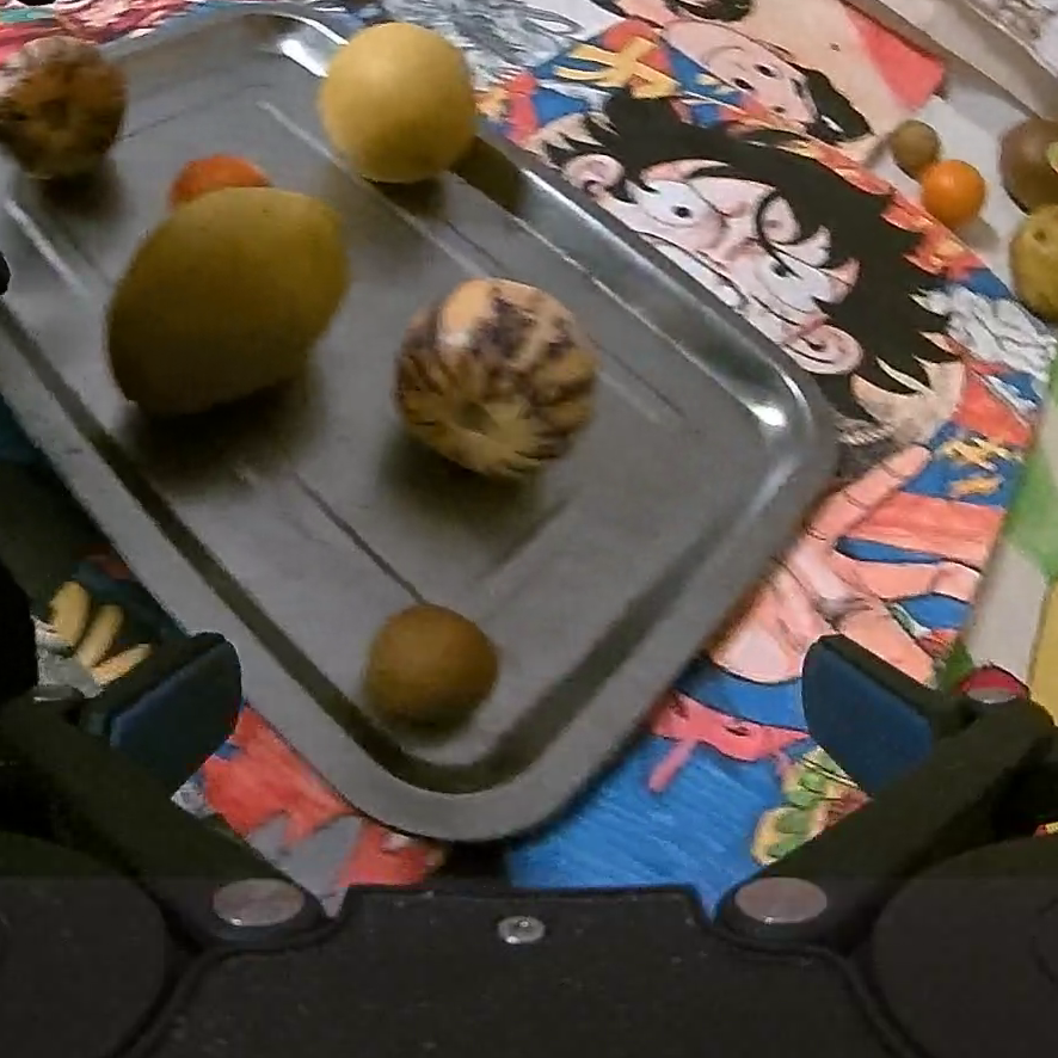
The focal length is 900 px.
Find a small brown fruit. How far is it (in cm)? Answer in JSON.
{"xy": [428, 665], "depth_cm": 19.4}
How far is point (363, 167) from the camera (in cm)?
30.1
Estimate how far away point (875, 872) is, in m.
0.057
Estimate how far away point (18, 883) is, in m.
0.052
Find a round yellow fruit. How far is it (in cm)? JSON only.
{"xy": [394, 94], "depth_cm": 28.4}
